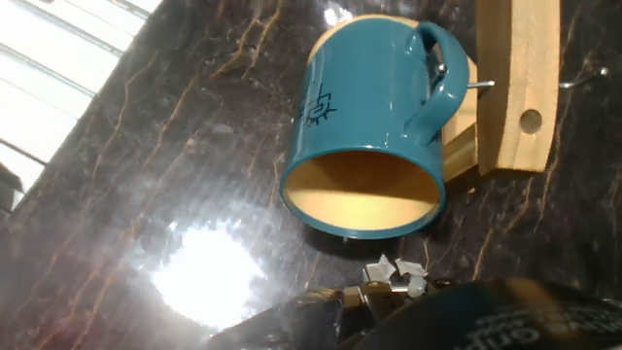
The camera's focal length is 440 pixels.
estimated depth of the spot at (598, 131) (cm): 39.2
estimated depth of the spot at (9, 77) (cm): 33.5
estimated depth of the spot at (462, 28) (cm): 39.2
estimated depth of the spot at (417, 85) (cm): 20.9
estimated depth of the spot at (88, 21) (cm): 34.8
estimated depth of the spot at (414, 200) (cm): 24.9
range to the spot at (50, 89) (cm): 33.4
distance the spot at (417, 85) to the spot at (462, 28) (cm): 21.8
